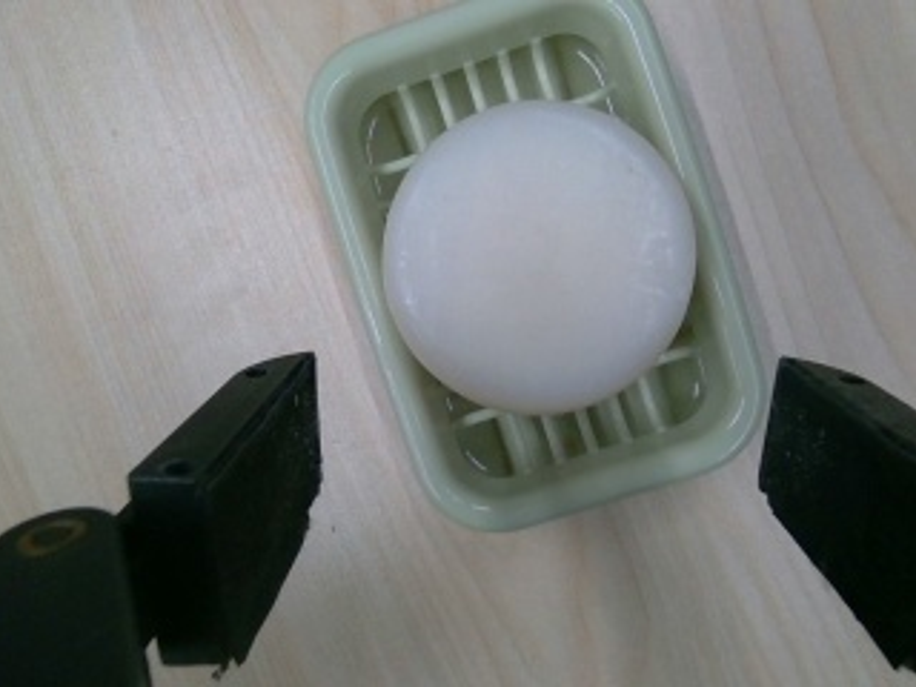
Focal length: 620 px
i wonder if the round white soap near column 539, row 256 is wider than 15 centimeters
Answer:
No.
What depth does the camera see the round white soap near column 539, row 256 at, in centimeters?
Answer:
Approximately 12.1 centimeters.
